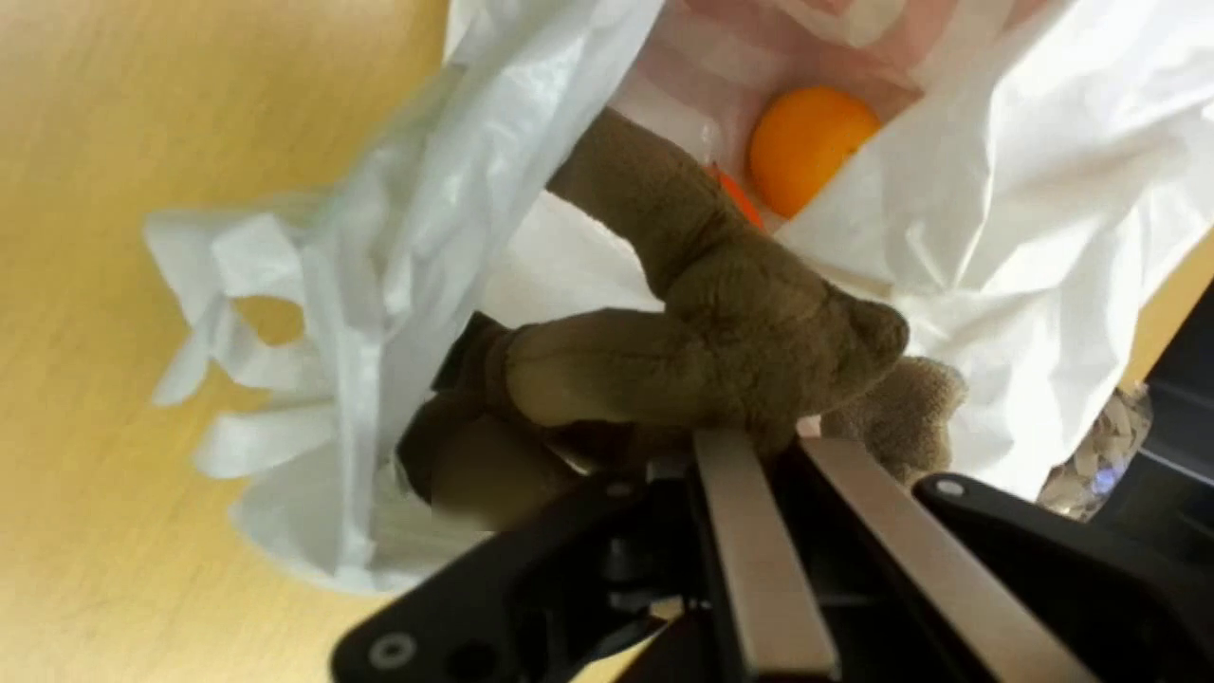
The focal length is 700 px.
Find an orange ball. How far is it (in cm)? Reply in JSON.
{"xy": [810, 146], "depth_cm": 38.9}
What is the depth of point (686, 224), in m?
0.136
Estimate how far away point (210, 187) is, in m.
0.311
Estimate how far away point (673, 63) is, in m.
0.377
